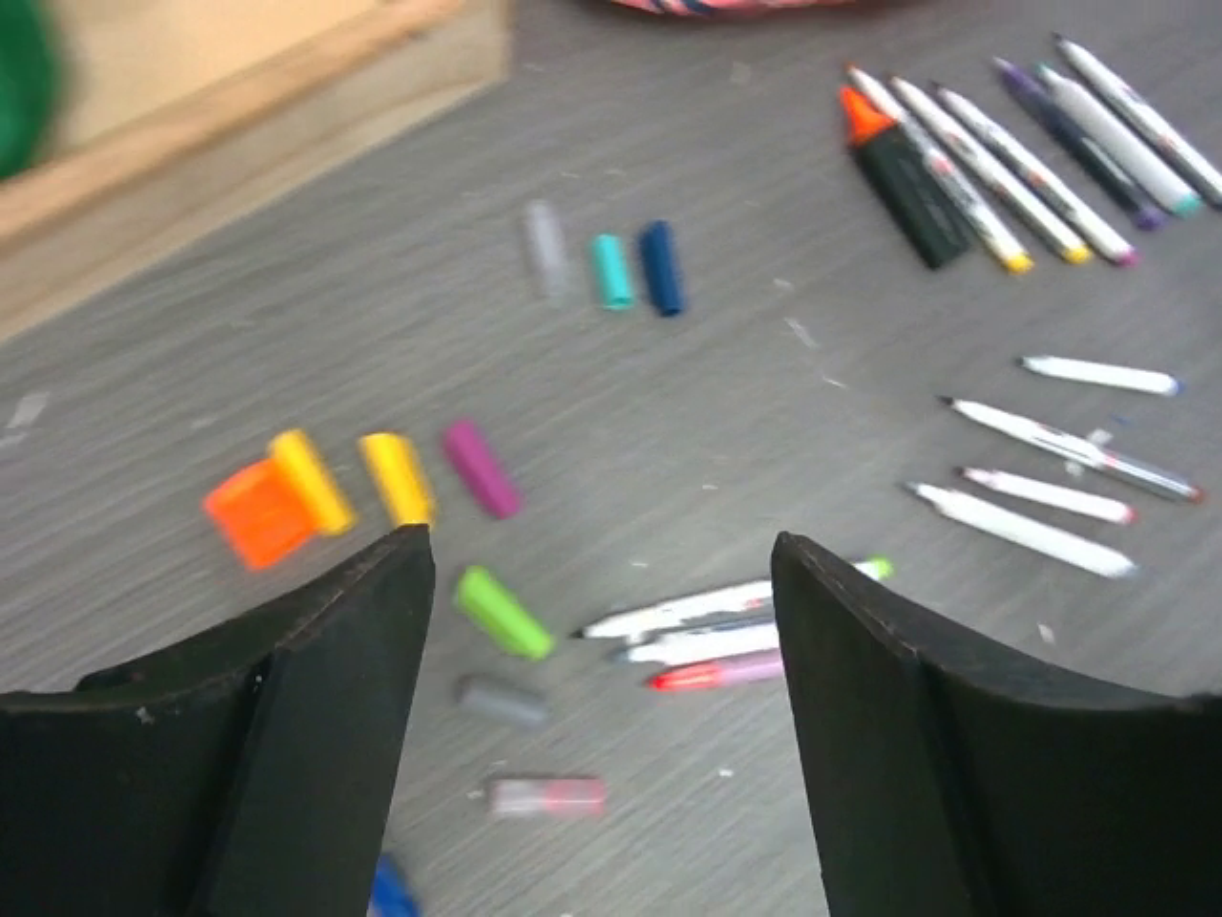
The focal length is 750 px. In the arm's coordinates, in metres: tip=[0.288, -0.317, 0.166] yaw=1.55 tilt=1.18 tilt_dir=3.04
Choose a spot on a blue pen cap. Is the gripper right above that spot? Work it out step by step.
Blue pen cap: pixel (655, 239)
Going straight down, the gripper lands at: (531, 611)
Gap right in the image ≈ 0.046 m
Gap up in the image ≈ 0.158 m
Image right, in the arm's axes = (cos(yaw), sin(yaw)) = (cos(1.55), sin(1.55)) = (0.021, 1.000)
Image up, in the arm's axes = (-sin(yaw), cos(yaw)) = (-1.000, 0.021)
Move = gap right × image right + gap up × image up = 0.046 × (0.021, 1.000) + 0.158 × (-1.000, 0.021) = (-0.157, 0.049) m
New position = tip + move = (0.288, -0.317) + (-0.157, 0.049) = (0.131, -0.268) m
Distance to move = √((-0.157)² + 0.049²) = 0.164 m
Lined up (within 0.02 m)? 0.164 ≥ 0.02, so no
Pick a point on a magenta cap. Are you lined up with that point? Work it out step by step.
Magenta cap: pixel (464, 444)
Going straight down, the gripper lands at: (531, 611)
Gap right in the image ≈ -0.029 m
Gap up in the image ≈ 0.062 m
Image right, in the arm's axes = (cos(yaw), sin(yaw)) = (cos(1.55), sin(1.55)) = (0.021, 1.000)
Image up, in the arm's axes = (-sin(yaw), cos(yaw)) = (-1.000, 0.021)
Move = gap right × image right + gap up × image up = -0.029 × (0.021, 1.000) + 0.062 × (-1.000, 0.021) = (-0.063, -0.028) m
New position = tip + move = (0.288, -0.317) + (-0.063, -0.028) = (0.225, -0.345) m
Distance to move = √((-0.063)² + (-0.028)²) = 0.069 m
Lined up (within 0.02 m)? 0.069 ≥ 0.02, so no
